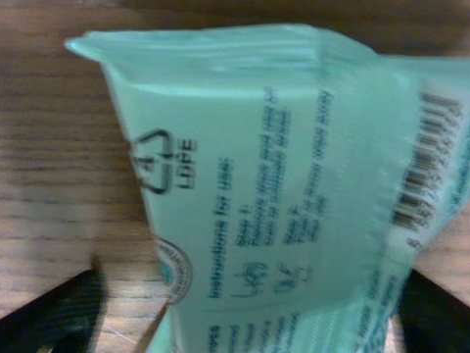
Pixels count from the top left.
In the wrist image, what vertical offset does the light green wipes packet located at 313,153 have from the end effector's pointing axis? Answer in a sentence.
Answer:
For the arm to point straight at the light green wipes packet located at 313,153, its up/down shift in the gripper's own frame is 5.4 cm up.
Relative to the hand, does the light green wipes packet located at 313,153 fall on the left or right? Answer in a sentence.
Answer:
In the photo, the light green wipes packet located at 313,153 is found to the right of the gripper.
